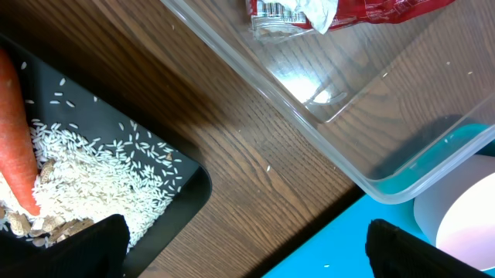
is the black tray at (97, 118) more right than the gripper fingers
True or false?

False.

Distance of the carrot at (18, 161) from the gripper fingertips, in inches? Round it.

Approximately 7 inches.

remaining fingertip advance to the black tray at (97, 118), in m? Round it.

0.11 metres more.

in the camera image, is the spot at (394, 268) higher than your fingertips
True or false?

False.

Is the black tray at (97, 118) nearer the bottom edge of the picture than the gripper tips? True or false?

False.

